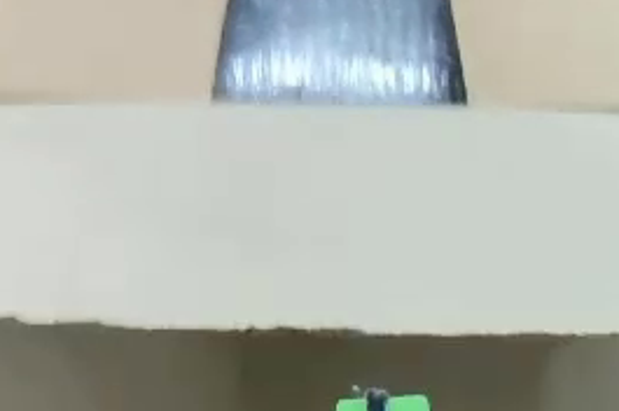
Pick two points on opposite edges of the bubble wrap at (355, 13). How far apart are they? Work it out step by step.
True span ≈ 10.4 cm
Endpoints: (226, 11), (450, 15)
Apparent span = √((450 - 226)² + (15 - 11)²) = 224 px
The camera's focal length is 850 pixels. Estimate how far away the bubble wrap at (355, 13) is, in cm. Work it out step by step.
Depth = focal length · true span / apparent span = 850 · 10.4 / 224 = 39.5 cm
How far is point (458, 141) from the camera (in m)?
0.320
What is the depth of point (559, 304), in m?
0.254
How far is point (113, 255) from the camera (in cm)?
27.3
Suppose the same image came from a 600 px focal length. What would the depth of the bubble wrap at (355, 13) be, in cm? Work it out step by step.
Depth = focal length · true span / apparent span = 600 · 10.4 / 224 = 27.9 cm
